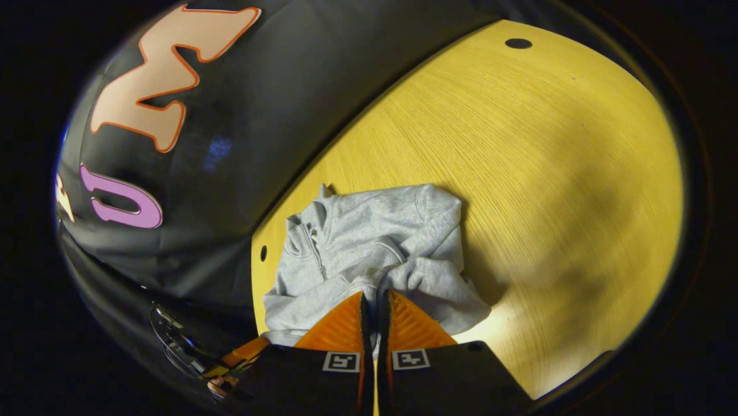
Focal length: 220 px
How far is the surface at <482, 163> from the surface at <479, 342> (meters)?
about 0.218 m

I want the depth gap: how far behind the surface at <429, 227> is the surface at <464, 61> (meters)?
about 0.066 m

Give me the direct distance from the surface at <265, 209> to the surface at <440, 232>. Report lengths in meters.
about 0.519 m

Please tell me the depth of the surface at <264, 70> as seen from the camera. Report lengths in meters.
about 0.247 m

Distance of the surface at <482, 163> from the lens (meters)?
about 0.219 m

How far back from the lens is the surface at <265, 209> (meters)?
about 0.561 m

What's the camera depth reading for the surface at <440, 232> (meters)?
about 0.198 m

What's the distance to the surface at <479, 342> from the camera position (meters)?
about 0.061 m

